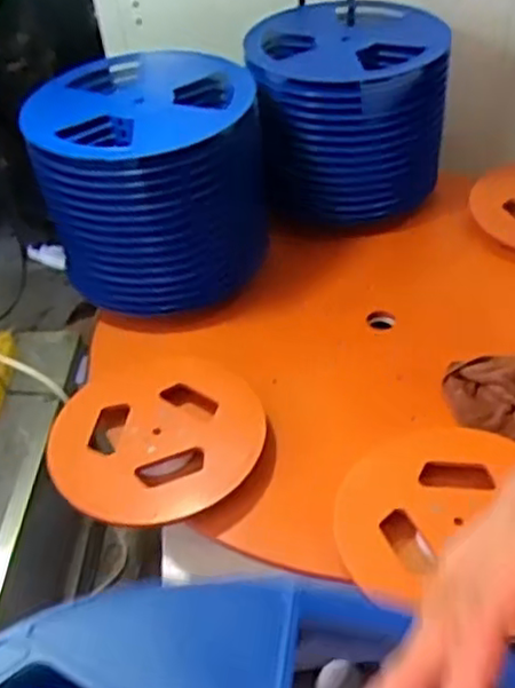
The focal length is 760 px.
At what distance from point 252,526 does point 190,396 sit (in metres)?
0.221

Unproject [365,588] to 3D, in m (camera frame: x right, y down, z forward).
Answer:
(0.116, 0.263, 0.798)

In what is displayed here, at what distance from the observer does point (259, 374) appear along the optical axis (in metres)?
1.080

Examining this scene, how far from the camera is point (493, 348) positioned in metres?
1.377

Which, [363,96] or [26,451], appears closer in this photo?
[26,451]

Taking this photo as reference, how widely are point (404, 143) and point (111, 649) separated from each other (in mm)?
1047

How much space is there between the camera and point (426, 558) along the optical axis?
81.9 centimetres

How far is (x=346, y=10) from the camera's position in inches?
54.54

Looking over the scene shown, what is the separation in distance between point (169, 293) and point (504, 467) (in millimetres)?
559

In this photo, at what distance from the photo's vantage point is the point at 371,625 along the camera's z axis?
0.423m

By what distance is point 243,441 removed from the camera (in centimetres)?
97.1

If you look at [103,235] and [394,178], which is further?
[394,178]

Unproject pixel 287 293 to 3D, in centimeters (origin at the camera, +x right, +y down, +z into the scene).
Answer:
(5.1, -8.4, 128.6)

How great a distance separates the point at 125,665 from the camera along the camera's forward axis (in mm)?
363

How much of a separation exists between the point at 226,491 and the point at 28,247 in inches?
60.27

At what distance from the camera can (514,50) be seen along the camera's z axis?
1582mm

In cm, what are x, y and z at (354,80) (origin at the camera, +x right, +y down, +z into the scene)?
(14.4, -38.9, 114.8)

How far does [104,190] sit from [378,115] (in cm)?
44.8

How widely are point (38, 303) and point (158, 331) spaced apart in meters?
1.065

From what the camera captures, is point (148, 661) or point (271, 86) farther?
point (271, 86)

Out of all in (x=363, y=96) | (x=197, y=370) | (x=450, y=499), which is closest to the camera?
(x=450, y=499)

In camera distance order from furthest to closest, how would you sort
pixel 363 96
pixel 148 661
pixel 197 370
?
1. pixel 363 96
2. pixel 197 370
3. pixel 148 661

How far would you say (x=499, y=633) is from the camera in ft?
0.737
